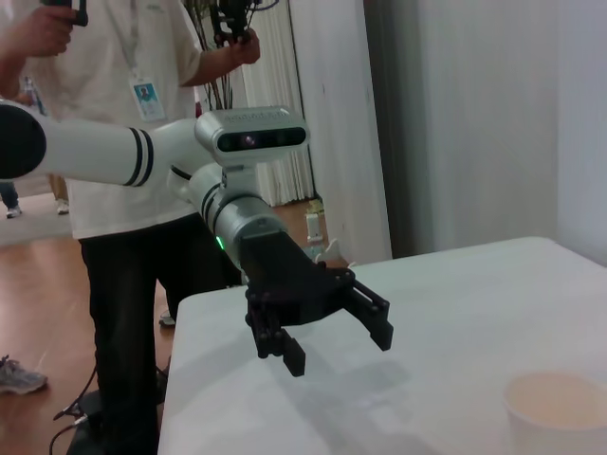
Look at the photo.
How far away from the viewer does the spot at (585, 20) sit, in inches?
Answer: 34 in.
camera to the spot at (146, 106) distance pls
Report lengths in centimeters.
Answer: 119 cm.
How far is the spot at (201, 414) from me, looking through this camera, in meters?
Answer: 0.59 m.
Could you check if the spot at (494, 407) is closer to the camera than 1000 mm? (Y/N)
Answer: Y.
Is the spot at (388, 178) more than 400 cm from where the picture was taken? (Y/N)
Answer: N.
